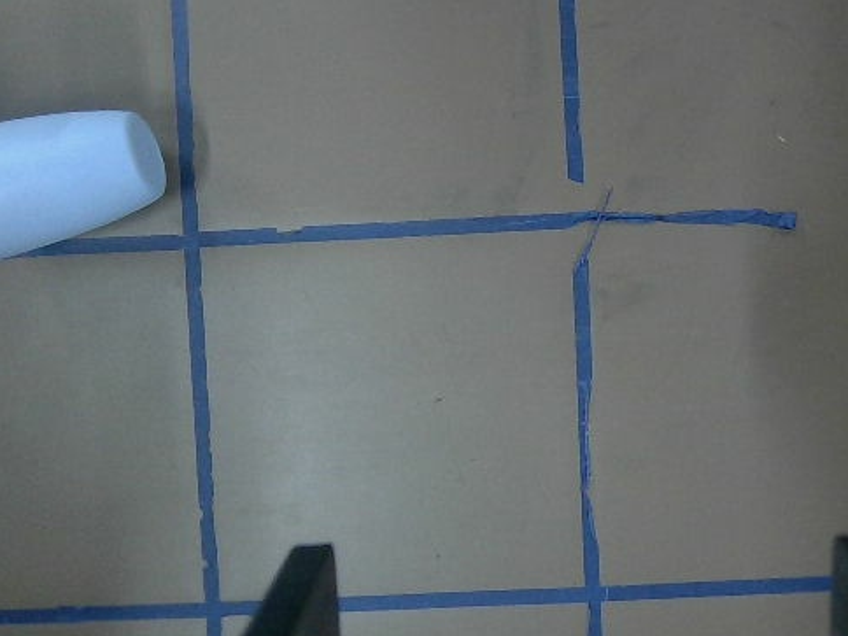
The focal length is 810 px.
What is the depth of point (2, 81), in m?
0.505
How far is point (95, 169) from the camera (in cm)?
45.4
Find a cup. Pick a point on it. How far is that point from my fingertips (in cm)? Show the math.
Where the fingertips would meet: pixel (579, 558), depth: about 16.0 cm
Cup: pixel (53, 184), depth: about 45.1 cm
Ahead = object depth - fingertip depth = 45.1 - 16.0 = 29.1 cm
Right of the fingertips: about -27.0 cm
Down from the fingertips: about -10.3 cm
Straight-line distance = sqrt(ahead^2 + right^2 + down^2) = sqrt(29.1^2 + (-27.0)^2 + (-10.3)^2) = 41.0 cm
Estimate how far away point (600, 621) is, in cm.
52.5
